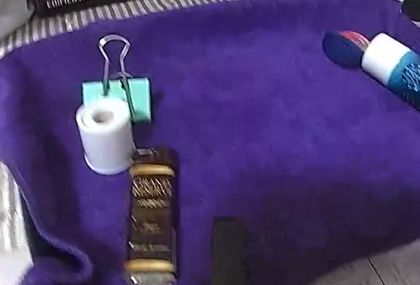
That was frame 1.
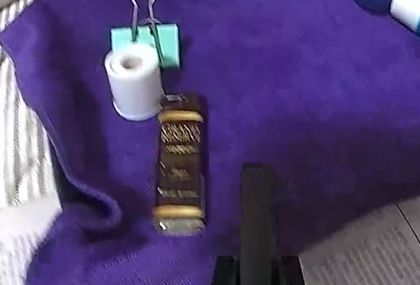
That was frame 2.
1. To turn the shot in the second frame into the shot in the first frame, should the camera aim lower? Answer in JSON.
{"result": "no"}
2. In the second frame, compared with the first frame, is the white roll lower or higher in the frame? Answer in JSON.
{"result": "higher"}
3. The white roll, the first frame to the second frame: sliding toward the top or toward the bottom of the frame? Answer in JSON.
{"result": "toward the top"}
